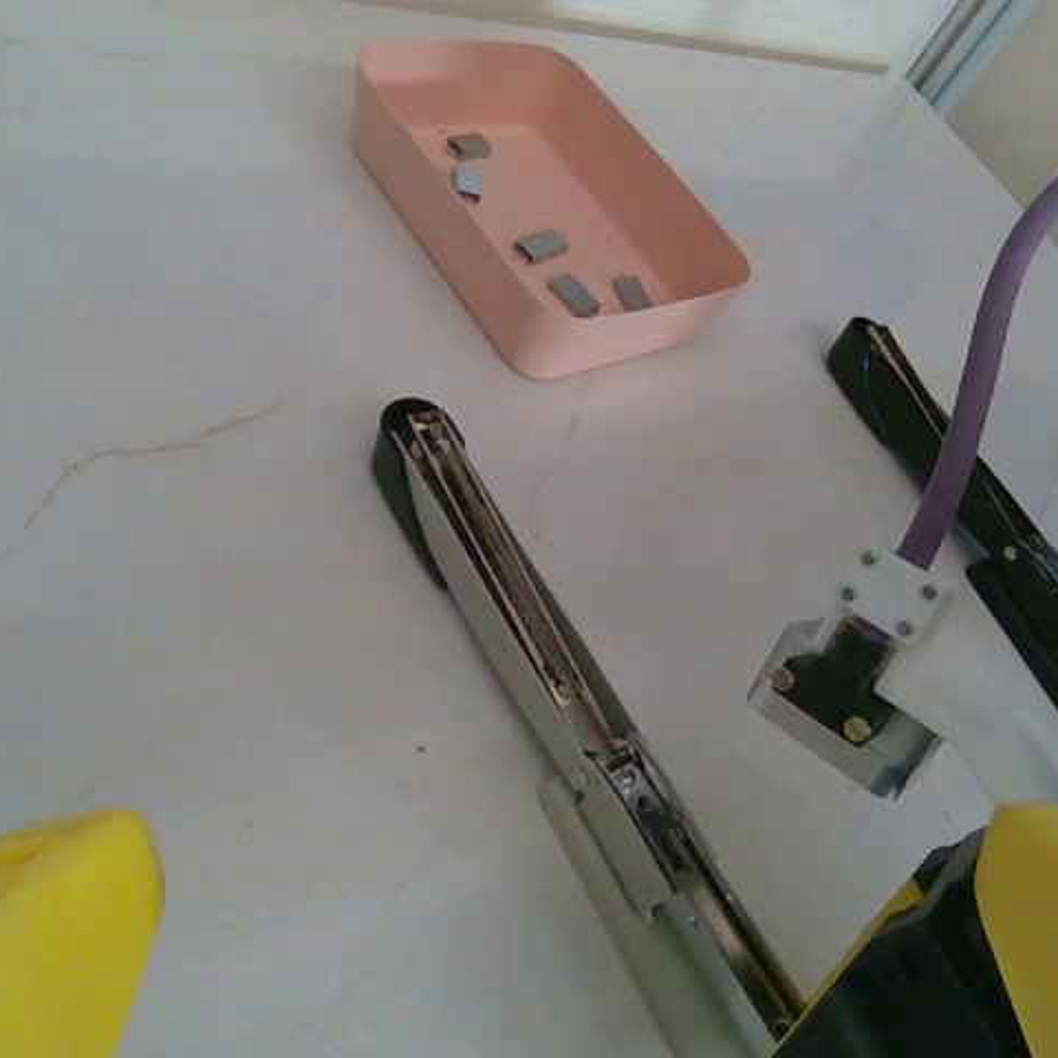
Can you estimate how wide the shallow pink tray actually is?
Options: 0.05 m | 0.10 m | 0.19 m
0.19 m
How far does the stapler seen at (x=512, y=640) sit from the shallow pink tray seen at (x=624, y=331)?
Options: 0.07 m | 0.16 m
0.16 m
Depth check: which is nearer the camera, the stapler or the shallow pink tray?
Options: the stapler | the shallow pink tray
the stapler
